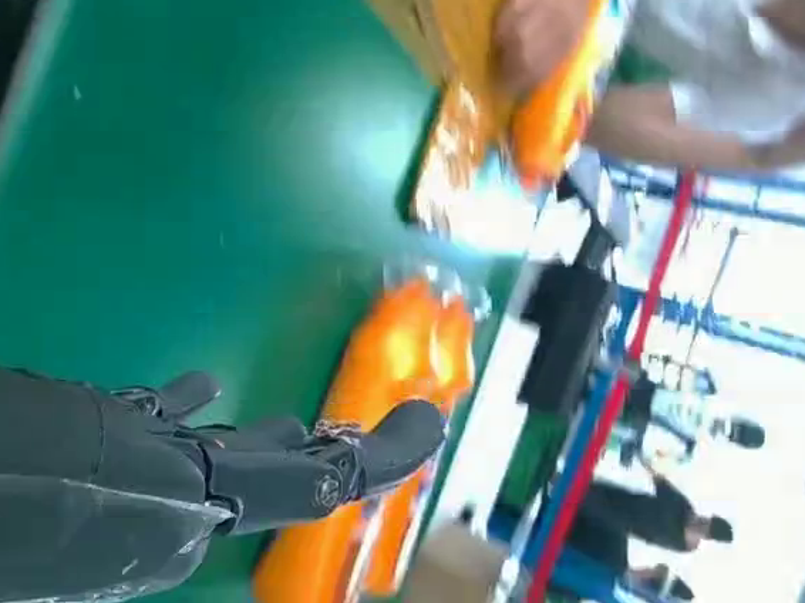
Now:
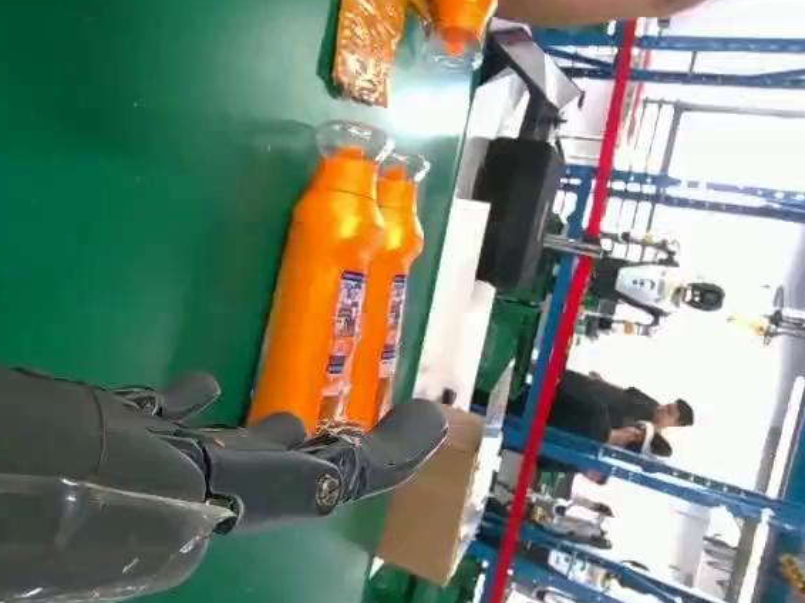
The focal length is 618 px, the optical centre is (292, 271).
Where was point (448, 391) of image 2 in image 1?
[467, 511]
